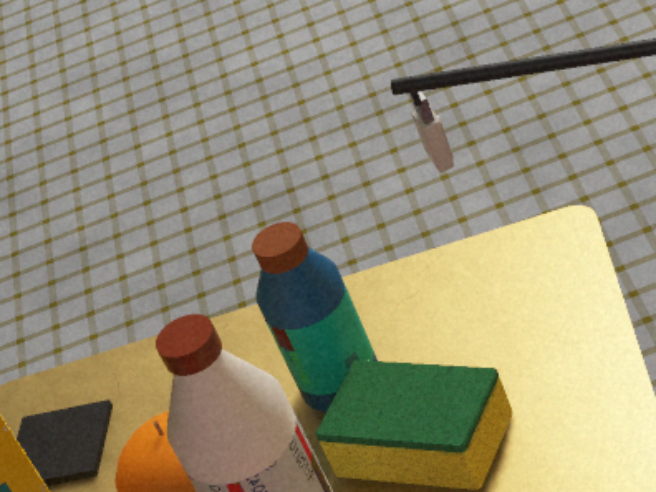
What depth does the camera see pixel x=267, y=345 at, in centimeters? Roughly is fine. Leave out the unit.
115

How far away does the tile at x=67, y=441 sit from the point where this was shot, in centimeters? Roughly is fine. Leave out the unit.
113

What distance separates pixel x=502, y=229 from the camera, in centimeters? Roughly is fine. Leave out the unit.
116

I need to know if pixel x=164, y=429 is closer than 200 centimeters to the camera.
yes

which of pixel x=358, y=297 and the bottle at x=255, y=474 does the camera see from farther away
pixel x=358, y=297

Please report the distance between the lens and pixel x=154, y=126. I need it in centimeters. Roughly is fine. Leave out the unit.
139

